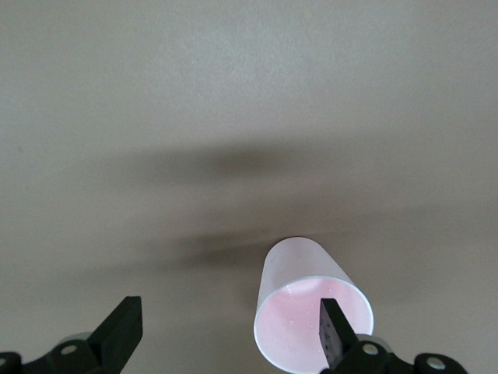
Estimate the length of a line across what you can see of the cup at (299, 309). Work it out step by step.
Real size ≈ 7.5 cm
Endpoints: (258, 345), (343, 271)
Apparent size = √((343 - 258)² + (345 - 271)²) = 113 px
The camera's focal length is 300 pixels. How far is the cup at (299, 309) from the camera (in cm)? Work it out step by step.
Distance from the camera = focal length · real size / apparent size = 300 · 7.5 / 113 = 19.9 cm
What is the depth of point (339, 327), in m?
0.120
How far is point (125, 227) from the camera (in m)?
0.256
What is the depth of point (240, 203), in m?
0.252
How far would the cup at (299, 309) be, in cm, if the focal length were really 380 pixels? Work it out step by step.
Distance from the camera = focal length · real size / apparent size = 380 · 7.5 / 113 = 25.2 cm
